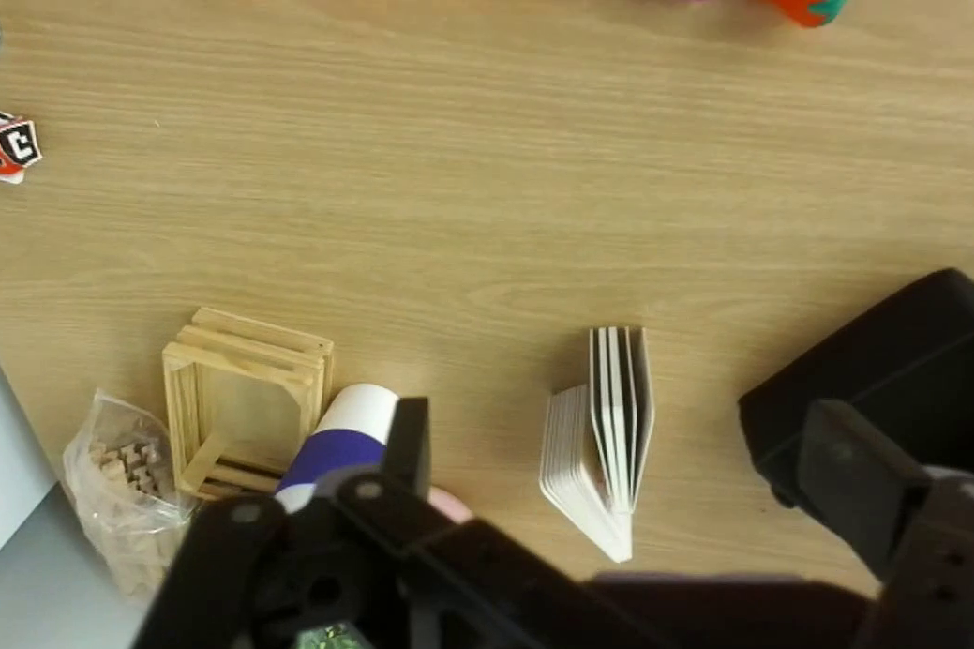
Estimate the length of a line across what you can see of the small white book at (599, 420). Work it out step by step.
Actual span ≈ 14.6 cm
Edges: (581, 530), (615, 327)
Apparent span = sqrt((615 - 581)^2 + (530 - 327)^2) = 206 px
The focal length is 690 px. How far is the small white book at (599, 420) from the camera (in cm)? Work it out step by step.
Distance from the camera = focal length * actual span / apparent span = 690 * 14.6 / 206 = 48.9 cm
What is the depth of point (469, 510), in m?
0.64
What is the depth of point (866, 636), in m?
0.07
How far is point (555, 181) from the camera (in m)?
0.44
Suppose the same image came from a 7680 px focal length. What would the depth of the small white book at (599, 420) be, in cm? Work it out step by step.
Distance from the camera = focal length * actual span / apparent span = 7680 * 14.6 / 206 = 544.3 cm
